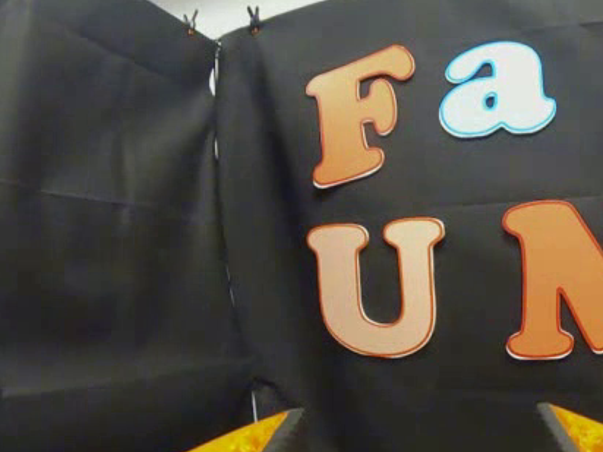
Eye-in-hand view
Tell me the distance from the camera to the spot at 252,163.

It's about 123.2 cm away.

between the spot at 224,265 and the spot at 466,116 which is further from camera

That would be the spot at 224,265.

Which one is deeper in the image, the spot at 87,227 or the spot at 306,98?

The farther one is the spot at 306,98.

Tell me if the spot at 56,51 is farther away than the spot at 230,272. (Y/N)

N

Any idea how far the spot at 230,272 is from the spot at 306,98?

They're about 54.2 cm apart.

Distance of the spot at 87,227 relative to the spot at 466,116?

I'd say 78.5 cm.

